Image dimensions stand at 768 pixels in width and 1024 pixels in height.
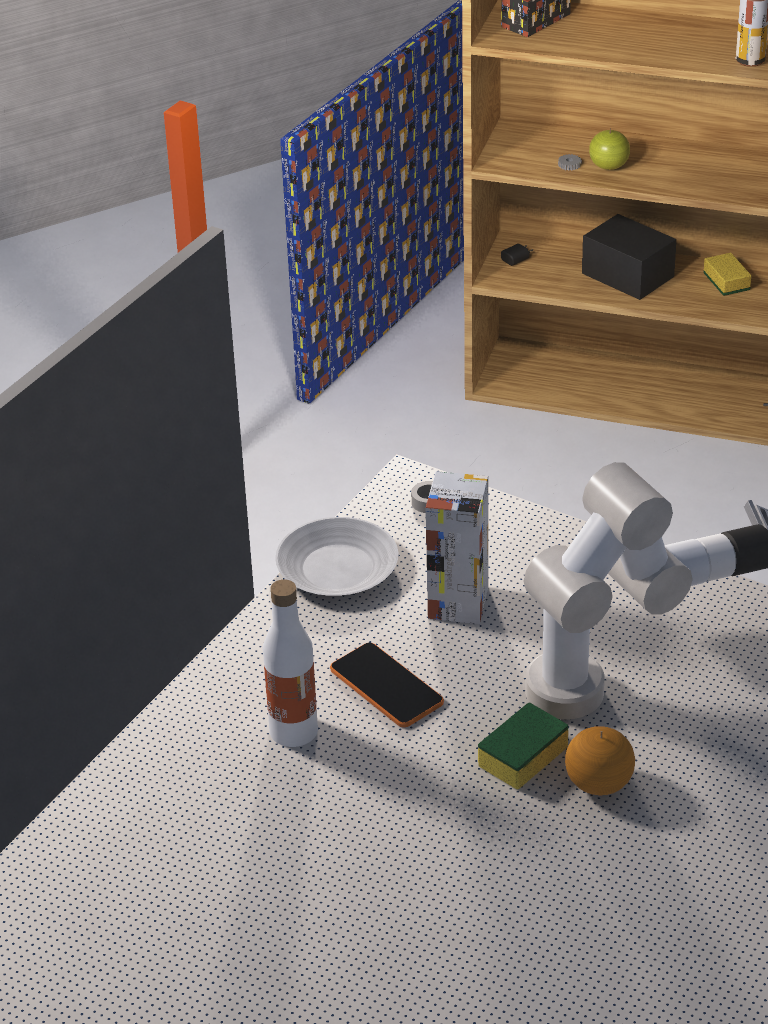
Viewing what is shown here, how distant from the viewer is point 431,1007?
242.1cm

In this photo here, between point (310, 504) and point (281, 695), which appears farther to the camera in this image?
point (310, 504)

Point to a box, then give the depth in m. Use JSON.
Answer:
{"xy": [457, 547], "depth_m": 2.830}

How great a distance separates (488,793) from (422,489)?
57.8 cm

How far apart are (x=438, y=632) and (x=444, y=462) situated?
158.8 centimetres

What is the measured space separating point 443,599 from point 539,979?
0.602m

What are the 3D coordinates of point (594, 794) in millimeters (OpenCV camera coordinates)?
(248, 333, 2641)

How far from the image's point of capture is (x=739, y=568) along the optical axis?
2820mm

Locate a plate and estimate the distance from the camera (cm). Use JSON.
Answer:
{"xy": [337, 556], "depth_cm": 301.4}

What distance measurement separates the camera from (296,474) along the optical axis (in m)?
4.445

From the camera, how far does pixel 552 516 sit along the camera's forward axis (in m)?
3.074

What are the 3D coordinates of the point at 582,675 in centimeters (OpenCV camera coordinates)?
(24.4, 20.1, 274.9)

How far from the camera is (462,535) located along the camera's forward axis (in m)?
2.816

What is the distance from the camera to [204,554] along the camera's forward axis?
3.393m

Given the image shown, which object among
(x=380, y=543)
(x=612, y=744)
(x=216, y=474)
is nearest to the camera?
(x=612, y=744)

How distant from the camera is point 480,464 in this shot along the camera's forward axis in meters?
4.453

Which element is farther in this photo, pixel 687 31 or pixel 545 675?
pixel 687 31

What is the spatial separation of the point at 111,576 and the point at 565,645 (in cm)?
77.4

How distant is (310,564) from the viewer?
118.20 inches
